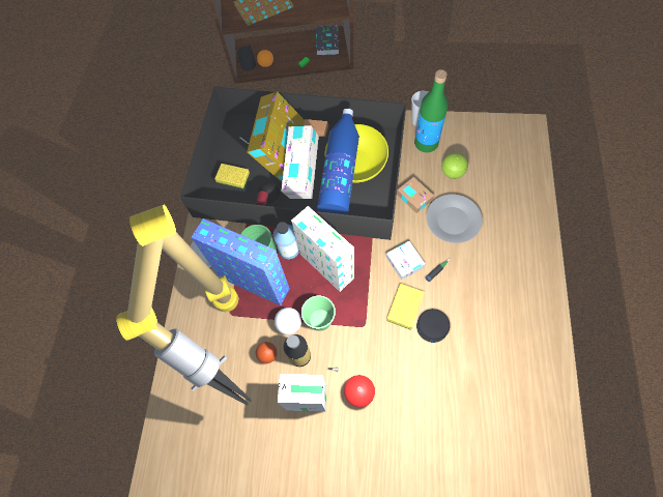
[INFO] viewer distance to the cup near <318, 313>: 1.4 m.
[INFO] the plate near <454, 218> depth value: 1.5 m.
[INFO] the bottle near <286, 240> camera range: 1.3 m.
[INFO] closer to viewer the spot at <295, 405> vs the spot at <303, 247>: The spot at <295, 405>.
